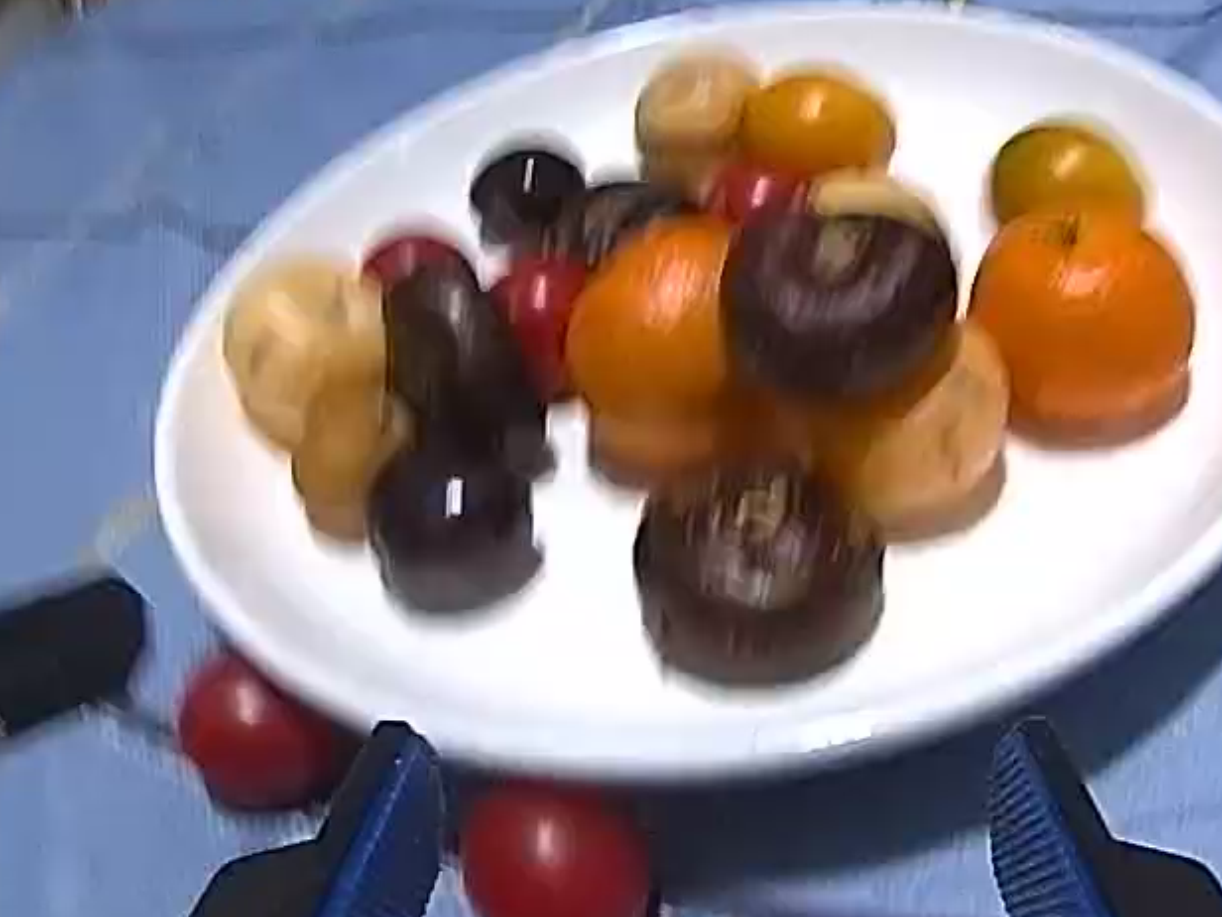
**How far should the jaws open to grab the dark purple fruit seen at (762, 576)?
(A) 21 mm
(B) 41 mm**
B

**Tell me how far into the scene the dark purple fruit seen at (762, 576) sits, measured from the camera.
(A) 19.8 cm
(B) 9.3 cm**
A

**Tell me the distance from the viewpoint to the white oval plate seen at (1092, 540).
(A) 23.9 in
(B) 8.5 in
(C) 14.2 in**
B

